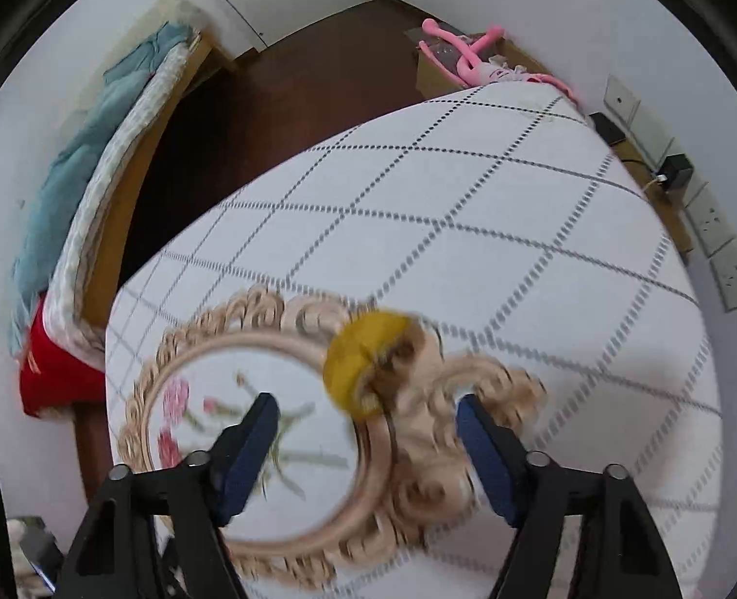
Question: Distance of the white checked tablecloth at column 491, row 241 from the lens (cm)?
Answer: 14.8 centimeters

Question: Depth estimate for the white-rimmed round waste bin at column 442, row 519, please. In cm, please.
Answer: I don't see the white-rimmed round waste bin anywhere in the frame.

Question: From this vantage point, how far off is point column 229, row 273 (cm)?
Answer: 21.0 centimeters

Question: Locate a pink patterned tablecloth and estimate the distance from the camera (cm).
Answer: This photo doesn't show any pink patterned tablecloth.

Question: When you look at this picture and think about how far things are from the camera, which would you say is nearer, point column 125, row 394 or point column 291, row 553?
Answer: point column 291, row 553

